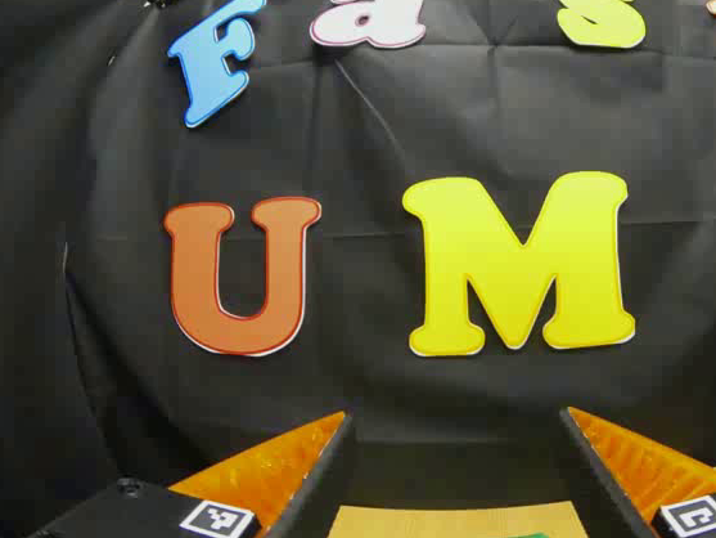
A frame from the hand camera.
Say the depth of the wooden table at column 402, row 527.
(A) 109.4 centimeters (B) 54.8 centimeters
(B)
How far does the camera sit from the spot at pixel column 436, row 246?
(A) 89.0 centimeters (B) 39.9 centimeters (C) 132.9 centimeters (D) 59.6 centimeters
(D)
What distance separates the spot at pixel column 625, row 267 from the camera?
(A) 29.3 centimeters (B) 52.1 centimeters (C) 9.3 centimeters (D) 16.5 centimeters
(B)
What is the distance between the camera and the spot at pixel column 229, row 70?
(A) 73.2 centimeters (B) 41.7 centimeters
(A)
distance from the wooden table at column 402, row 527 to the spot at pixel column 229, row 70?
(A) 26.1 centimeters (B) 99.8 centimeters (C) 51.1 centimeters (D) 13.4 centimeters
(B)
